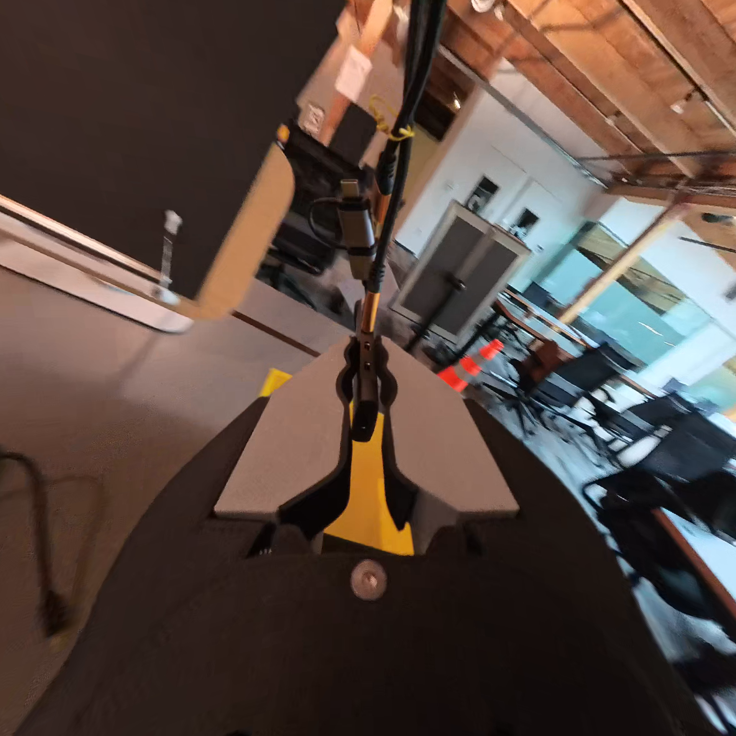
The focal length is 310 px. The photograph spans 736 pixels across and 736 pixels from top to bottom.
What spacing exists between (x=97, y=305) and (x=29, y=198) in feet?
0.42

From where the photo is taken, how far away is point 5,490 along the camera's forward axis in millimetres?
233

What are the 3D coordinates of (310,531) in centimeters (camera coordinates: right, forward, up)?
(-1.3, 7.1, -3.8)

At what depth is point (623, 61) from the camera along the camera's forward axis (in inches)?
147.25

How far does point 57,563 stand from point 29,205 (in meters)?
0.34

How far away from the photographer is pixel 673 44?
2.81 meters

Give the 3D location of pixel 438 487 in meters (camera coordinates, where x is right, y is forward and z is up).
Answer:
(0.016, 0.069, -0.027)

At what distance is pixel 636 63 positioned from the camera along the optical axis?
3.65m

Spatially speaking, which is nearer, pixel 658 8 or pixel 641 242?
pixel 658 8

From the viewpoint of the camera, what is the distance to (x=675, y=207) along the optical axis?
445.6 cm

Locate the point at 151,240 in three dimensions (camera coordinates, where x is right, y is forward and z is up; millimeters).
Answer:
(-245, 350, 144)

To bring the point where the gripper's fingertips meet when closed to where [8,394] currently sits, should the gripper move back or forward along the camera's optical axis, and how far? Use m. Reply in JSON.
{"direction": "forward", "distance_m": 0.127}

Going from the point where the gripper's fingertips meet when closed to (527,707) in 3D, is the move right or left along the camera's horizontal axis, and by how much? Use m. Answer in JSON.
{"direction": "right", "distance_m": 0.020}

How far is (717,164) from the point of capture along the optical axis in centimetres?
413.3

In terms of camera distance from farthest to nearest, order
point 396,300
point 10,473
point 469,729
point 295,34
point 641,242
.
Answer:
point 641,242
point 396,300
point 295,34
point 10,473
point 469,729

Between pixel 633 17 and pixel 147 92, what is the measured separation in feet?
17.31

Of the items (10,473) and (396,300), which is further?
(396,300)

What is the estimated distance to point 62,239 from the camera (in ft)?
1.06

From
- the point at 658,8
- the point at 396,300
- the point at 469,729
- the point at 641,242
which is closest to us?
the point at 469,729

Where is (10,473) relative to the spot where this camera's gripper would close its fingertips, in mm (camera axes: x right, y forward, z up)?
(-279, 88, -96)

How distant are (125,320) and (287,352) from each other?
0.23 m

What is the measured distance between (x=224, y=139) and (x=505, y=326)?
4.99 m

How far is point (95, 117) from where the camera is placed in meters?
0.32

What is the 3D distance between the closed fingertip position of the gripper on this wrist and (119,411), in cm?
31.1

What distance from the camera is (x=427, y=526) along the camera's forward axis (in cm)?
6.9

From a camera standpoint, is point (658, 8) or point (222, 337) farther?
point (658, 8)

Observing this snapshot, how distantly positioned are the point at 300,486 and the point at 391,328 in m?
3.00
